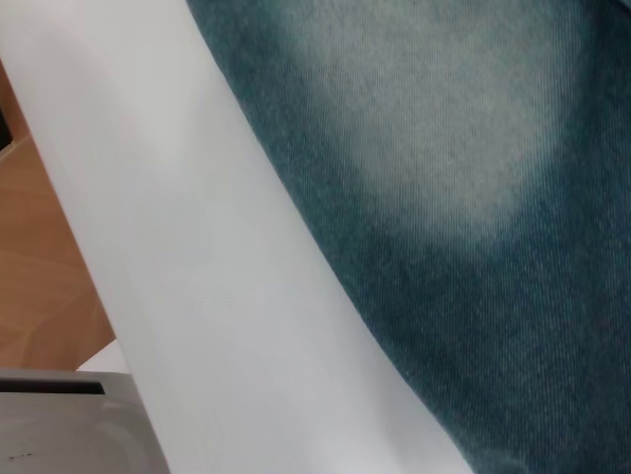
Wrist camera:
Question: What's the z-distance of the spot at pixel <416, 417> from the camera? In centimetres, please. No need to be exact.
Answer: That's 22cm.

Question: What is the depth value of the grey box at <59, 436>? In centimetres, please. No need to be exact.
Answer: 59cm from the camera.

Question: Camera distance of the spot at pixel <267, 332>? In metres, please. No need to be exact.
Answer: Its depth is about 0.25m.

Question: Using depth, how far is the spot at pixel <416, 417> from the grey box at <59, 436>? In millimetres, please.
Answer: Approximately 468mm.

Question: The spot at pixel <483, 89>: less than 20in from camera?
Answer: yes

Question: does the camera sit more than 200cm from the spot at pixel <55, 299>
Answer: no

